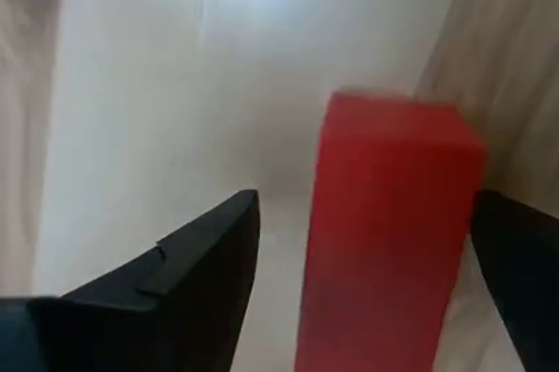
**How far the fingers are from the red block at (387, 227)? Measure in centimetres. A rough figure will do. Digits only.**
2

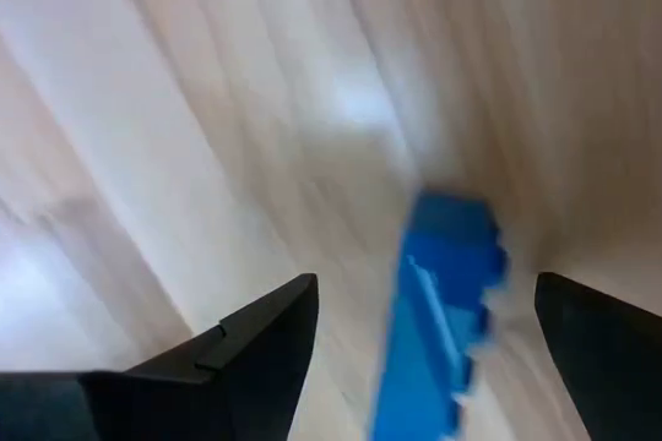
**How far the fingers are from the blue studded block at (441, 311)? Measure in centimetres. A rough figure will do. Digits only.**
1

